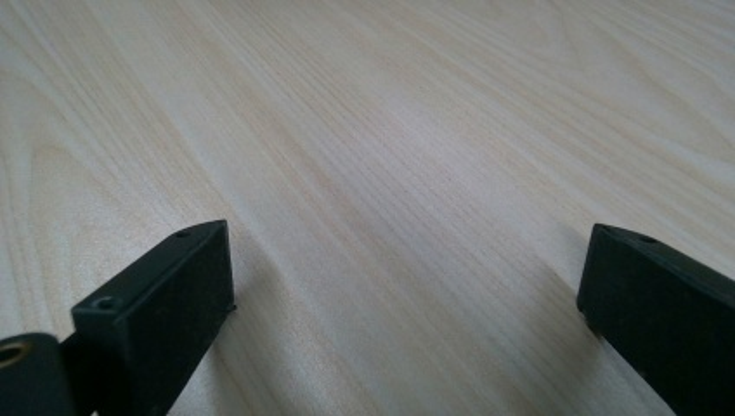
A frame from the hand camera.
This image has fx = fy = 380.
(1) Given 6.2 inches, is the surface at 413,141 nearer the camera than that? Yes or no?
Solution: Yes.
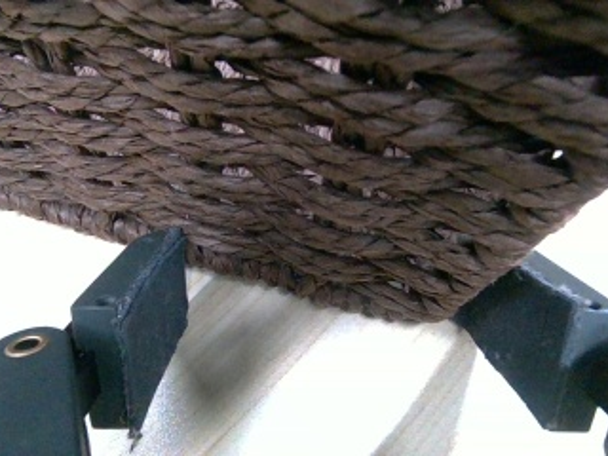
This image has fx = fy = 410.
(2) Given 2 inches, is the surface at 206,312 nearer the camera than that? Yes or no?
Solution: No.
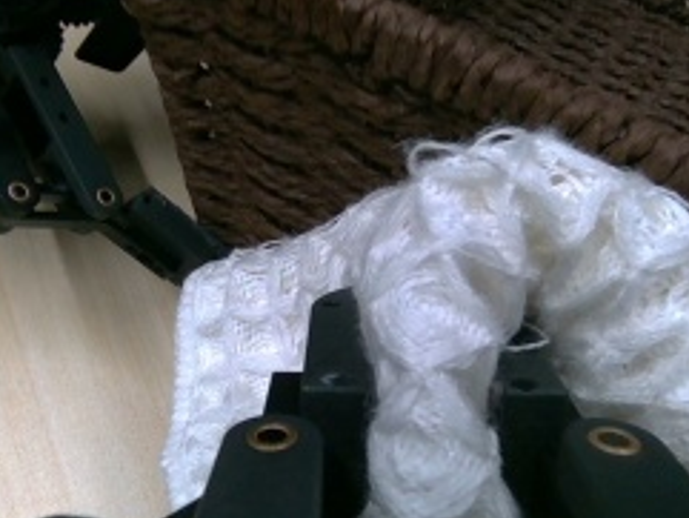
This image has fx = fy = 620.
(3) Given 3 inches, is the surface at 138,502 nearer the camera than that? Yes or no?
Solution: No.
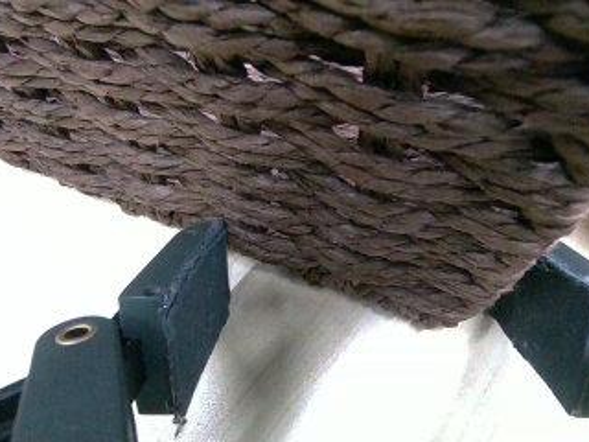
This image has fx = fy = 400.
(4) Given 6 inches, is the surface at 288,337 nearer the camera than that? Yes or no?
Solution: Yes.
